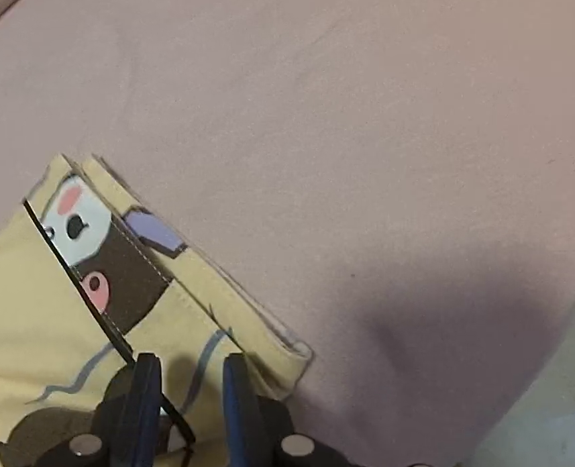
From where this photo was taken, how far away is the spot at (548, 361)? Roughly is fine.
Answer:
Roughly 10 cm.
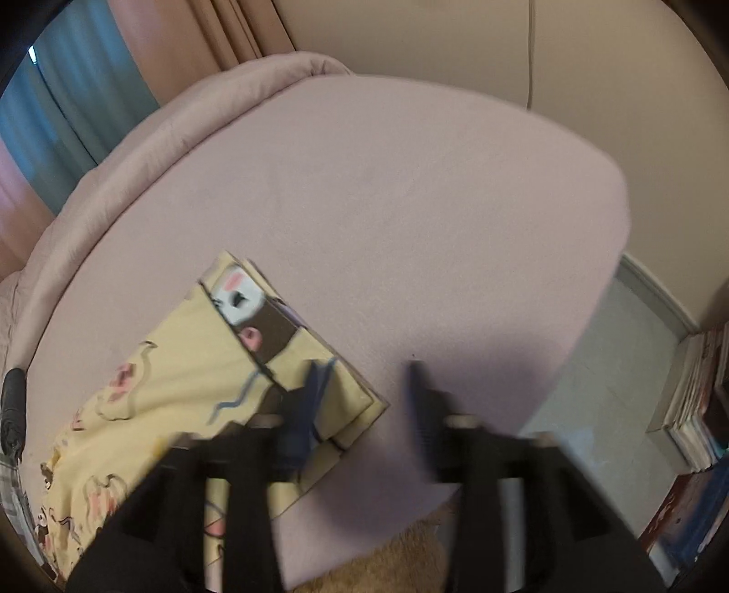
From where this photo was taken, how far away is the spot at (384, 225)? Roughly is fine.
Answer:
Roughly 18 cm.
